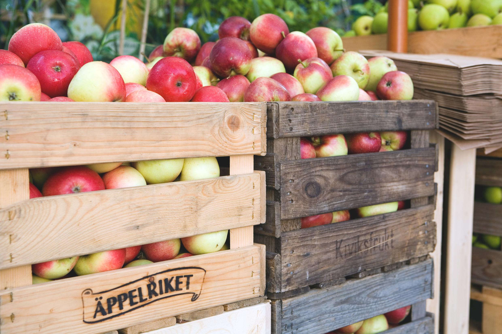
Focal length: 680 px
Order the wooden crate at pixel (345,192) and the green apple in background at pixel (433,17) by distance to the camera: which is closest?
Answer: The wooden crate.
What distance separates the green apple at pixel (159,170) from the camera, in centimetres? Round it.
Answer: 96 centimetres.
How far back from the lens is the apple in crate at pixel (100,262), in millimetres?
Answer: 896 millimetres.
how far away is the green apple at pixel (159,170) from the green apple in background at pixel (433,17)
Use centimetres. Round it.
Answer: 97 centimetres.
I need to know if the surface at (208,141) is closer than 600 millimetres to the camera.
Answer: Nope.
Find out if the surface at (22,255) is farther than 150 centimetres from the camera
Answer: Nope.
